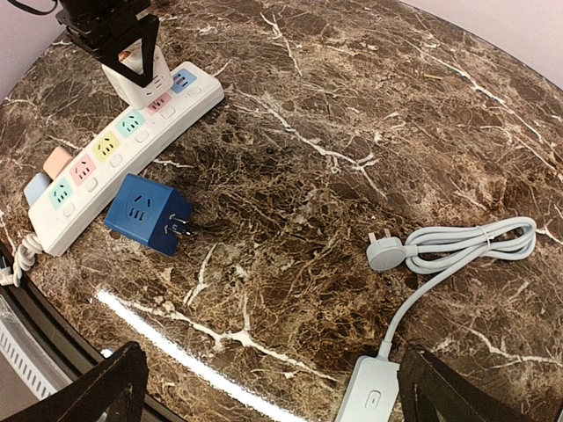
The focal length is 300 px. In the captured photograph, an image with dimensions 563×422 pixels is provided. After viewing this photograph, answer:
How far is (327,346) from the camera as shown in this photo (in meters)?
0.267

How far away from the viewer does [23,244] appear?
0.291m

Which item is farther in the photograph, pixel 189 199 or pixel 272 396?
pixel 189 199

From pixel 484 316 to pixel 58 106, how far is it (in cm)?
68.1

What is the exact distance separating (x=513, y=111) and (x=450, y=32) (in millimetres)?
179

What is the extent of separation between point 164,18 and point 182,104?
0.267 m

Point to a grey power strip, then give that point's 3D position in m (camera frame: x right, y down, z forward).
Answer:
[369,397], at (0.085, 0.165, 0.223)

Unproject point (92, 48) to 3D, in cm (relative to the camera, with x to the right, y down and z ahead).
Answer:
(-15.4, -13.9, 19.9)

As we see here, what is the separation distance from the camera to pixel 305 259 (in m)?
0.297

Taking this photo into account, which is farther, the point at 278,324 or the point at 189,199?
the point at 189,199

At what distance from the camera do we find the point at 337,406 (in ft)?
0.810

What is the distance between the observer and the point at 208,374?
10.45 inches

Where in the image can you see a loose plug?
[385,253]

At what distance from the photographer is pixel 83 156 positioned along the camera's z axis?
1.065 ft

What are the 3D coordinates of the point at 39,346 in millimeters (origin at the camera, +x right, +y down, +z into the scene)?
(-299, 172, 277)

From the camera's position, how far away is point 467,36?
393 mm

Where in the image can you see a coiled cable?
(475, 242)

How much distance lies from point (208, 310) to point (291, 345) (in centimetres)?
9.0

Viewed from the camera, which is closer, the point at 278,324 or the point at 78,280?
the point at 278,324

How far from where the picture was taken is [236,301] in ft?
0.946
